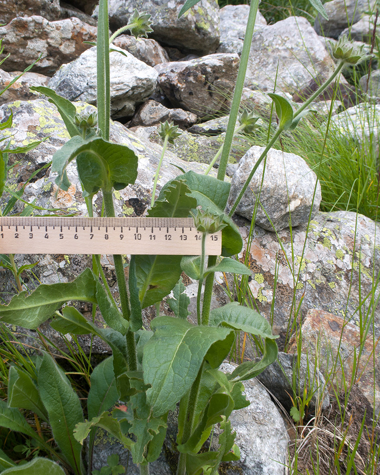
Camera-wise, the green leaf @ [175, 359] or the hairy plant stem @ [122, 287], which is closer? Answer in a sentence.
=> Between the green leaf @ [175, 359] and the hairy plant stem @ [122, 287], the lens is nearest to the green leaf.
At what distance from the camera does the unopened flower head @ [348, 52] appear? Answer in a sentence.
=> The estimated depth of the unopened flower head @ [348, 52] from the camera is 29 cm.
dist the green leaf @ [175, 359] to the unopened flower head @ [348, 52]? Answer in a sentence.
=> Taking depth into account, the green leaf @ [175, 359] and the unopened flower head @ [348, 52] are 23 cm apart.
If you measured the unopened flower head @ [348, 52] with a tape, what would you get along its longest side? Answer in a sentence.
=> At full length, the unopened flower head @ [348, 52] measures close to 3 cm.
